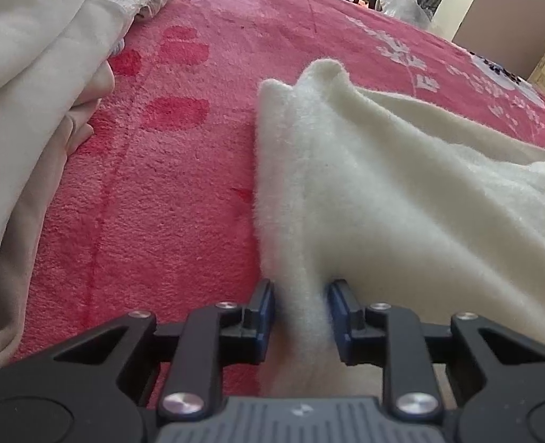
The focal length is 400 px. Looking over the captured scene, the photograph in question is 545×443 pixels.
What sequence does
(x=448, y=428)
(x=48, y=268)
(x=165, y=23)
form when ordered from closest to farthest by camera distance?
(x=448, y=428) → (x=48, y=268) → (x=165, y=23)

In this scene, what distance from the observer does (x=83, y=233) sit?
17.1cm

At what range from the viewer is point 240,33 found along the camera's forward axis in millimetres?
365

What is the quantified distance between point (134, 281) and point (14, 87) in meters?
0.10

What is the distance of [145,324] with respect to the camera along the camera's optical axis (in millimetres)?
89

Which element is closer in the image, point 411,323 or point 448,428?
point 448,428

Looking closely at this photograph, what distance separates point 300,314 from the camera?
140mm

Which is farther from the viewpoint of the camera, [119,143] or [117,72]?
[117,72]

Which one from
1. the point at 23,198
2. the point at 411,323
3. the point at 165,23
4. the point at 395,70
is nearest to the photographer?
the point at 411,323

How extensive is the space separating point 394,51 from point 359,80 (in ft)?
0.47

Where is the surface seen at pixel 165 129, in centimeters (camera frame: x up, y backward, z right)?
(5.7, -23.8, -6.8)

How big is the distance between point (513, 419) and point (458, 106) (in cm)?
45.1

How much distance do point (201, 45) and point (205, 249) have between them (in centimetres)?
22.0

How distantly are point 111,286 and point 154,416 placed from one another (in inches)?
4.31

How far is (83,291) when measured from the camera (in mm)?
153

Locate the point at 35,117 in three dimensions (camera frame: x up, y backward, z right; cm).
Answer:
(3.0, -10.1, -7.2)

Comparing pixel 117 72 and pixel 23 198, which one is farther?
pixel 117 72

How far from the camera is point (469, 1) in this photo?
133.9 cm

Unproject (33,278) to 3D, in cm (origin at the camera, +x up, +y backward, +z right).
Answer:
(-2.6, -14.8, -10.3)

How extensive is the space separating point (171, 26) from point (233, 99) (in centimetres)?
12.5

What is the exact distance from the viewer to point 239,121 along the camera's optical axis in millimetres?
267

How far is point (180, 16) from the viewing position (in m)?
0.35

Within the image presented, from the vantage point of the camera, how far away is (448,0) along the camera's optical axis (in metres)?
1.50
